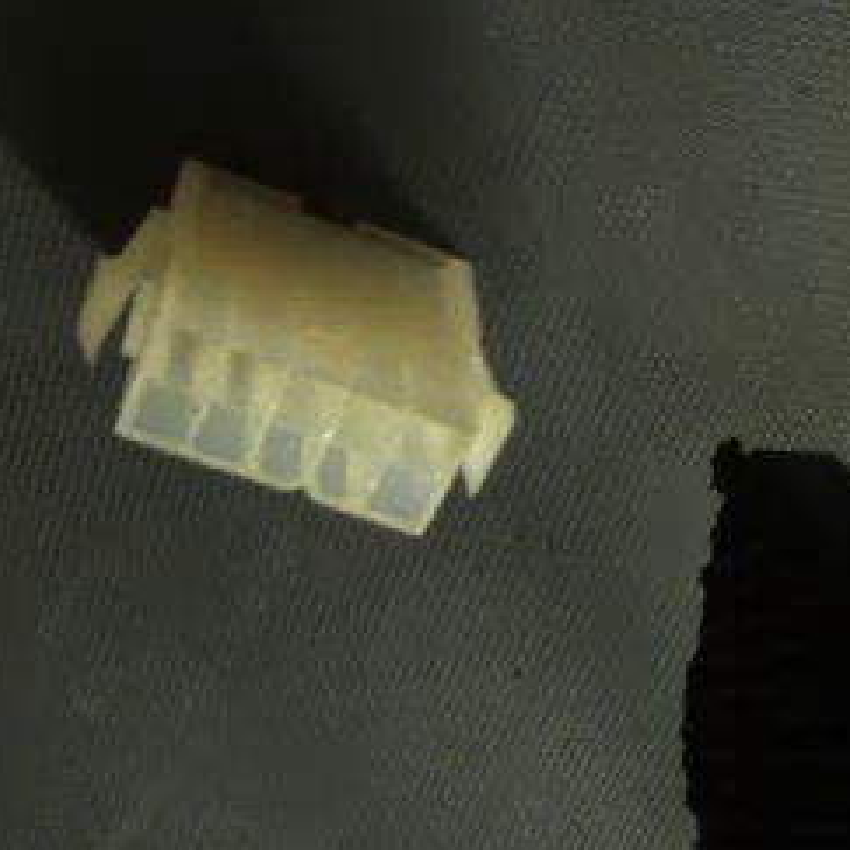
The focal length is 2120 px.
Measured along its longest side, the white terminal is about 3.5 cm.
